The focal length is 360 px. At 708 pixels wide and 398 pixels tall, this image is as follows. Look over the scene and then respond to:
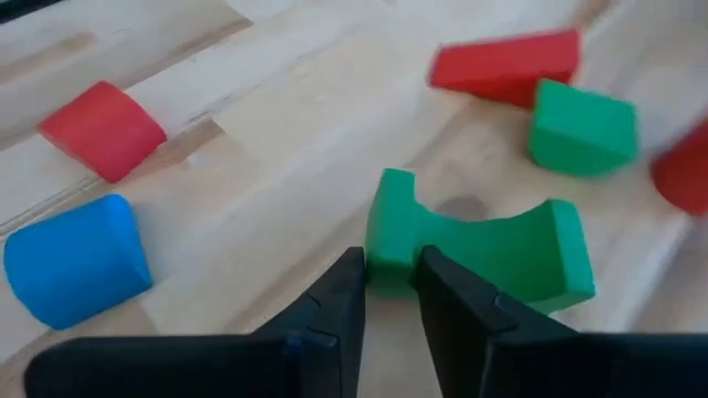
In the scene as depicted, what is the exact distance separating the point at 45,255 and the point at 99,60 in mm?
123

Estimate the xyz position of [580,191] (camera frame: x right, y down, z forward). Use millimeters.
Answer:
(90, -3, 147)

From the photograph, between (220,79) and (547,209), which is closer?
(547,209)

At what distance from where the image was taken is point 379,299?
123 millimetres

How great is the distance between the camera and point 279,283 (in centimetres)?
12.6

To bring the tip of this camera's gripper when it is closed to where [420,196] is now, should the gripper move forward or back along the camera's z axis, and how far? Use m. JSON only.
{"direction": "forward", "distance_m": 0.036}

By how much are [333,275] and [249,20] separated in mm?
180

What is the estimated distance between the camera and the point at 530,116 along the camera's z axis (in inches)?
6.61

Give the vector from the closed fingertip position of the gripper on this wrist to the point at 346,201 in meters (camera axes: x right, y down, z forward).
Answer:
(-0.016, -0.018, 0.034)

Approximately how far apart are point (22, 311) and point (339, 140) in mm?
128

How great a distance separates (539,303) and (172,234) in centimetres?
12.8

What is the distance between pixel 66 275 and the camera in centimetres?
11.1

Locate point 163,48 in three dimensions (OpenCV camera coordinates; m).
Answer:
(-0.106, -0.082, 0.191)

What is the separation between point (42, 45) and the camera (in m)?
0.191

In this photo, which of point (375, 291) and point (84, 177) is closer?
point (375, 291)

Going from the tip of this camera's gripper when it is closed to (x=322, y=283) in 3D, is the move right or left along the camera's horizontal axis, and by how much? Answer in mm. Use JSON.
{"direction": "left", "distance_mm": 19}

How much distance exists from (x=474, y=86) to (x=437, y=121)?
27 millimetres

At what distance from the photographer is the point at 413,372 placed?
11.2 centimetres

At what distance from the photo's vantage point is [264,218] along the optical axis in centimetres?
13.9

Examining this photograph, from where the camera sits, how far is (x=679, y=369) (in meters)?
0.036

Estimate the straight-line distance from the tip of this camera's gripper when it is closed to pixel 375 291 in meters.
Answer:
0.013

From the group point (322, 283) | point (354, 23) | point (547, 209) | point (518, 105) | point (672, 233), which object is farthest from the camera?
point (354, 23)

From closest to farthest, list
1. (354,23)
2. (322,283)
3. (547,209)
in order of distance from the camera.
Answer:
(322,283), (547,209), (354,23)

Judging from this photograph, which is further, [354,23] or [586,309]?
[354,23]

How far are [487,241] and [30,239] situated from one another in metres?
0.145

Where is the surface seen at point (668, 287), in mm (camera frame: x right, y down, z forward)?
(109, 31, 127)

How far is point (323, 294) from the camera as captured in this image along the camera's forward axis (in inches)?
2.92
